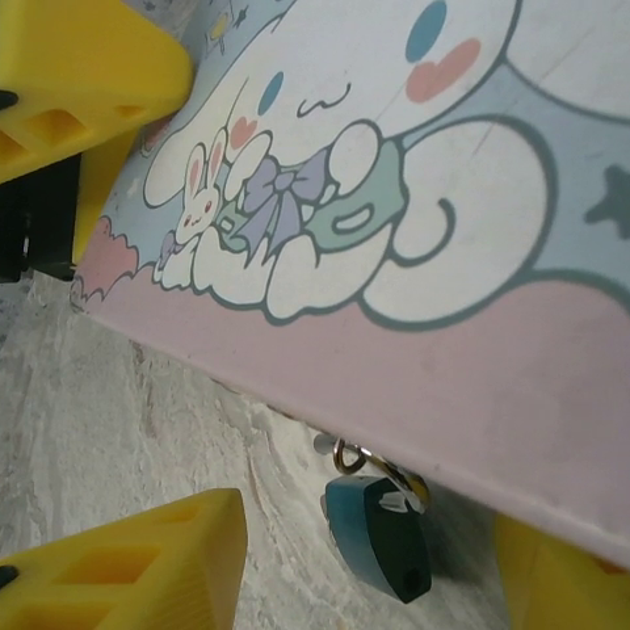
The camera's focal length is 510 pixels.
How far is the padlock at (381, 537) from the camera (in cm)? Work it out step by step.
Real span: about 2.7 cm
Endpoints: (351, 477), (412, 599)
Span in the image = sqrt((412 - 351)^2 + (599 - 477)^2) = 136 px
Distance = focal length * real span / span in the image = 510 * 2.7 / 136 = 10.1 cm
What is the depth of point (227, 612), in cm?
8.4
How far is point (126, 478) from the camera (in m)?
0.236
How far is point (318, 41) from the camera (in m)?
0.076
